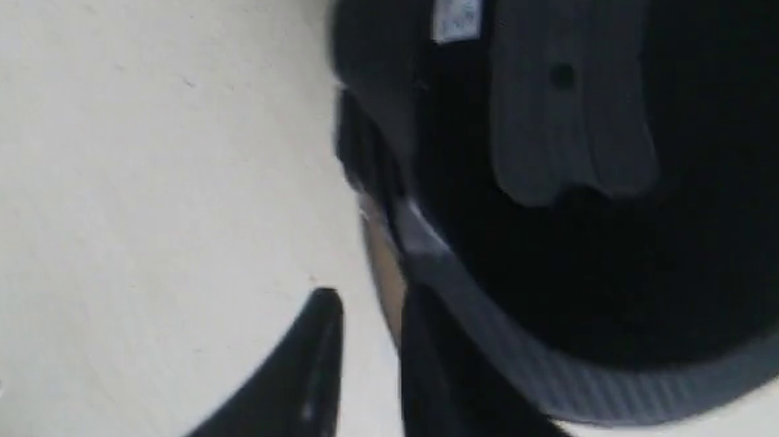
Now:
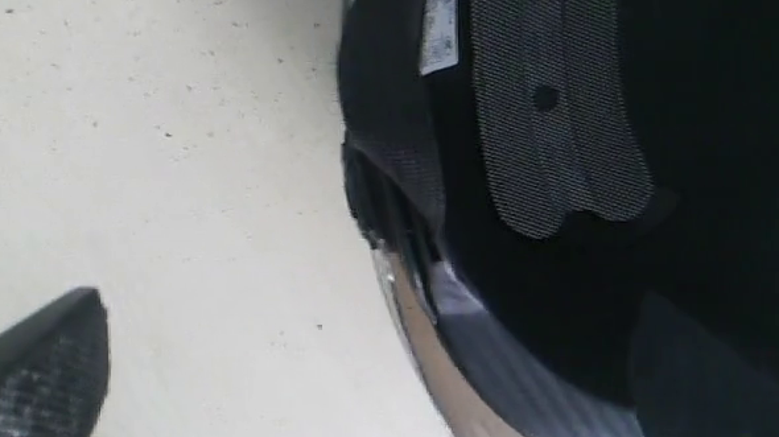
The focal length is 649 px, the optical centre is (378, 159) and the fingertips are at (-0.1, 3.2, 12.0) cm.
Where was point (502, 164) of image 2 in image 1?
[507, 133]
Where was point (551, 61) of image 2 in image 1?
[573, 42]
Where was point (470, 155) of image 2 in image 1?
[479, 123]
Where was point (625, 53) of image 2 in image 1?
[647, 44]
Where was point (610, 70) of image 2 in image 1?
[631, 58]
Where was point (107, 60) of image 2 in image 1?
[143, 5]
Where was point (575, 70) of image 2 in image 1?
[594, 54]
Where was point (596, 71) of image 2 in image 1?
[616, 58]
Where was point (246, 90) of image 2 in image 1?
[271, 47]
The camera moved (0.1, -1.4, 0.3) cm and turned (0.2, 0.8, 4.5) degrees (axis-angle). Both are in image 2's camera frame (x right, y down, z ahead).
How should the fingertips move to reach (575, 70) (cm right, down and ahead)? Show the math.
Match in image 1: (594, 54)
Lens distortion: small
With the camera's turn undone = (594, 54) rotated by (-0.2, -0.8, -4.5) degrees = (575, 41)
Disparity in y = 41 - 70 = -29 px
Pixels from centre = 41 - 159 = -118 px
Depth = (focal length * move down - pixels from centre * move ahead) / disparity = (649 * (-1.4) - (-118) * 0.3) / (-29) = (-908.6 - (-35.4)) / (-29) = -873.2 / (-29) = 30.1 cm
Right of the camera = (x - centre x) * depth / focal length = (575 - 378) * 30.1 / 649 = 9.1 cm
Down from the camera = (y - centre y) * depth / focal length = (70 - 159) * 30.1 / 649 = -4.1 cm
Offset = (right, down, depth) - fingertips = (9.1, -4.1, 30.1) - (-0.1, 3.2, 12.0) = (9.2, -7.3, 18.1) cm
Would closing now pinch that exact spot? no
